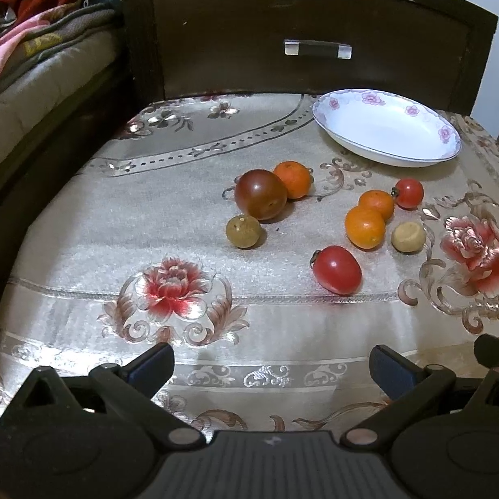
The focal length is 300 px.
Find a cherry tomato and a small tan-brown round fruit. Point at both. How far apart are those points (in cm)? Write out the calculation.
Cherry tomato: at (335, 268), depth ≈ 19.4 cm
Small tan-brown round fruit: at (243, 230), depth ≈ 21.3 cm
Difference across the image ≈ 6.7 cm
Depth difference = 21.3 − 19.4 = 1.9 cm
Total distance = √(difference across the image² + depth difference²) = √(6.7² + 1.9²) = 7.0 cm
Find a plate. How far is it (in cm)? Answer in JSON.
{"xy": [390, 128], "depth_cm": 32.9}
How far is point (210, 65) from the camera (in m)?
0.344
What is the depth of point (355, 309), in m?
0.199
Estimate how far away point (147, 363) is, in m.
0.108
